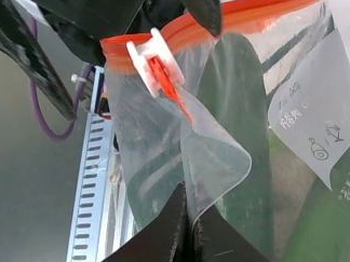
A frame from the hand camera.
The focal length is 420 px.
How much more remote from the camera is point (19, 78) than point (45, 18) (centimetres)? 23.6
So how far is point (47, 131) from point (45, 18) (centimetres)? 18.5
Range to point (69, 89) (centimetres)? 55.6
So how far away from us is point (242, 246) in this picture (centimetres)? 9.3
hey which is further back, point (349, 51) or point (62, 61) point (62, 61)
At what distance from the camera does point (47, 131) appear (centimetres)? 53.1
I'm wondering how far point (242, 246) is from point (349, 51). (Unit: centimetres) 32.4
